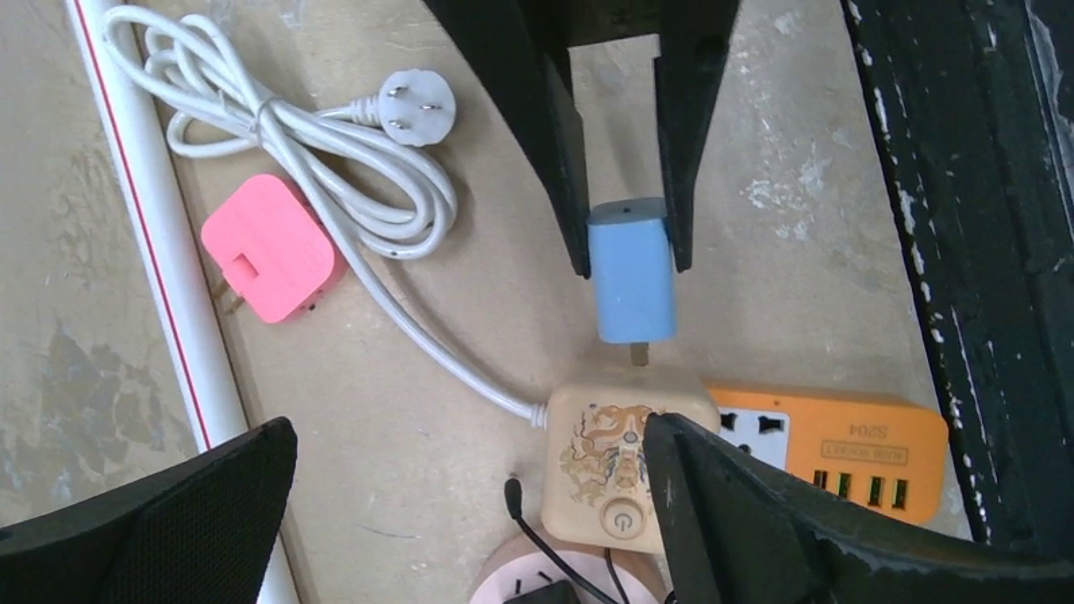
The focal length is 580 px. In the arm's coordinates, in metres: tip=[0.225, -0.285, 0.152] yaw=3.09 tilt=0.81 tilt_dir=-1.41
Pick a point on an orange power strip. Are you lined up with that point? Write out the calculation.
Orange power strip: at (857, 442)
Where the gripper would land if lowered straight down: (550, 363)
Offset right in the picture ≈ 0.130 m
Offset up in the picture ≈ -0.025 m
Picture right, in the arm's axes = (cos(yaw), sin(yaw)) = (cos(3.09), sin(3.09)) = (-0.999, 0.052)
Picture up, in the arm's axes = (-sin(yaw), cos(yaw)) = (-0.052, -0.999)
Move = offset right · picture right + offset up · picture up = 0.130 · (-0.999, 0.052) + (-0.025) · (-0.052, -0.999) = (-0.129, 0.032) m
New position = tip + move = (0.225, -0.285) + (-0.129, 0.032) = (0.096, -0.253) m
Length of the move = √((-0.129)² + 0.032²) = 0.133 m
Lined up (within 0.02 m)? 0.133 ≥ 0.02, so no
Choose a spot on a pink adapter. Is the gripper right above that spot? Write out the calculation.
Pink adapter: at (268, 243)
Where the gripper would land if lowered straight down: (550, 363)
Offset right in the picture ≈ -0.138 m
Offset up in the picture ≈ 0.057 m
Picture right, in the arm's axes = (cos(yaw), sin(yaw)) = (cos(3.09), sin(3.09)) = (-0.999, 0.052)
Picture up, in the arm's axes = (-sin(yaw), cos(yaw)) = (-0.052, -0.999)
Move = offset right · picture right + offset up · picture up = -0.138 · (-0.999, 0.052) + 0.057 · (-0.052, -0.999) = (0.135, -0.064) m
New position = tip + move = (0.225, -0.285) + (0.135, -0.064) = (0.360, -0.349) m
Length of the move = √(0.135² + (-0.064)²) = 0.149 m
Lined up (within 0.02 m)? 0.149 ≥ 0.02, so no
